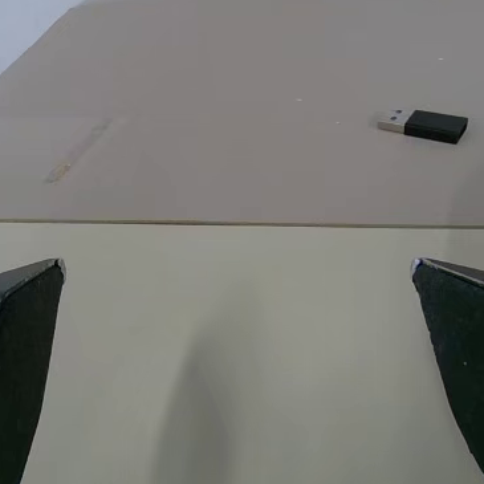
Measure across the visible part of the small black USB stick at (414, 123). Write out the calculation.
Real size ≈ 3.9 cm
Edges: (377, 117), (464, 131)
Size in the image = √((464 − 377)² + (131 − 117)²) = 88 px
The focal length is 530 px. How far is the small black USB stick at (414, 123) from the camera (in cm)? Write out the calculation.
Distance from the camera = focal length × real size ÷ size in the image = 530 × 3.9 ÷ 88 = 23.5 cm
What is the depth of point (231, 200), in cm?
22.7
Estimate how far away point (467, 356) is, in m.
0.09
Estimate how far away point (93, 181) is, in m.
0.27
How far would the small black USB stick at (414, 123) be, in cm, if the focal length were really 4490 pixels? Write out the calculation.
Distance from the camera = focal length × real size ÷ size in the image = 4490 × 3.9 ÷ 88 = 199.0 cm
